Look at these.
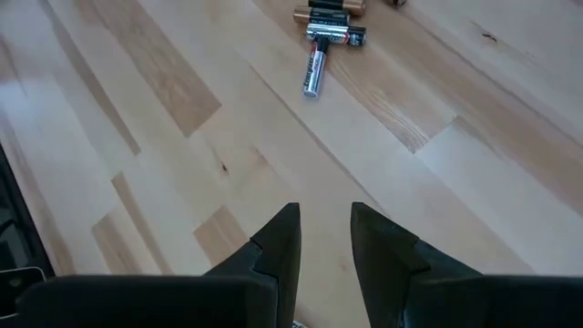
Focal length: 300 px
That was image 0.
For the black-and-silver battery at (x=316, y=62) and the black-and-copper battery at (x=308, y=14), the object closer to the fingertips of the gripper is the black-and-silver battery.
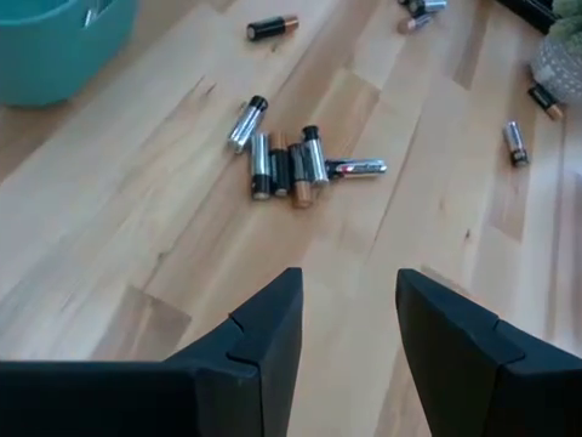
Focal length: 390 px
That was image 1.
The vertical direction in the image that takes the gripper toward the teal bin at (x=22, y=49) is up.
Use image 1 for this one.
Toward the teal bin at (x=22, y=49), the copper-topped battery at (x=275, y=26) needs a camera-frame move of 4 inches to the left, 3 inches down and 6 inches back.
